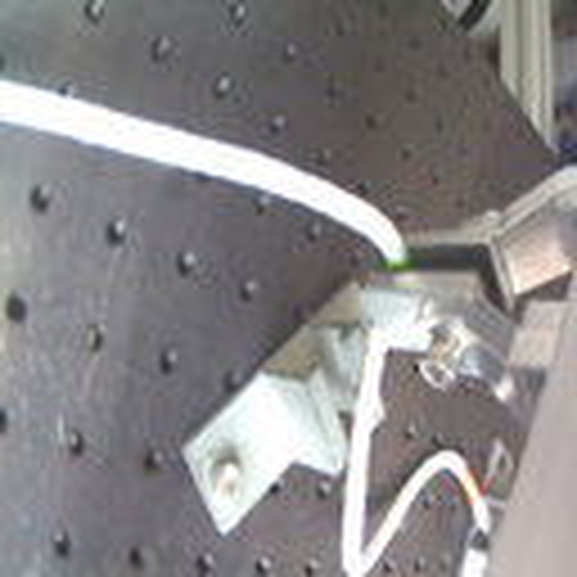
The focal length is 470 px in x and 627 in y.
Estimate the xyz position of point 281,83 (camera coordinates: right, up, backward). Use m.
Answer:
(-0.001, 0.060, -0.179)

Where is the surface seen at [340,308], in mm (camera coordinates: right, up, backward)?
(23, -6, -189)

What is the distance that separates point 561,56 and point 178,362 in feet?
2.451

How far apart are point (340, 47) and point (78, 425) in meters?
0.157

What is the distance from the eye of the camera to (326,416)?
0.494ft

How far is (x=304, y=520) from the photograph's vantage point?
0.586 feet

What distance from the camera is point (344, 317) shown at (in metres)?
0.191

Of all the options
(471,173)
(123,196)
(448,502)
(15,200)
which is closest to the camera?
(15,200)

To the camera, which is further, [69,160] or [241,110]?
[241,110]

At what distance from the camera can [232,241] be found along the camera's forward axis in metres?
0.164

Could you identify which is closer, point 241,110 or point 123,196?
point 123,196

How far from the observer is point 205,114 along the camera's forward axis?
159 millimetres

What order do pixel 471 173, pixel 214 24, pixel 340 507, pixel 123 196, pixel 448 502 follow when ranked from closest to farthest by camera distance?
pixel 123 196
pixel 214 24
pixel 340 507
pixel 448 502
pixel 471 173

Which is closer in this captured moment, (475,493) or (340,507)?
(340,507)

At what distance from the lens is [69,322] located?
0.425ft

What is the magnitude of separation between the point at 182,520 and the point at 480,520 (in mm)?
179

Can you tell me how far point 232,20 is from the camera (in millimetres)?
170

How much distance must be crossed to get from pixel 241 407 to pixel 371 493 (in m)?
0.078

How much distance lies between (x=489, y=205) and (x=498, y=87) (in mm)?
69

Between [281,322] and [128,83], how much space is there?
0.084 meters

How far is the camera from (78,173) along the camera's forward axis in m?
0.132

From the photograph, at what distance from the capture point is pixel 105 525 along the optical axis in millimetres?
133

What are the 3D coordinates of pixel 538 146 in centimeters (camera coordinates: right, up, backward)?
(19.9, 8.3, -32.9)
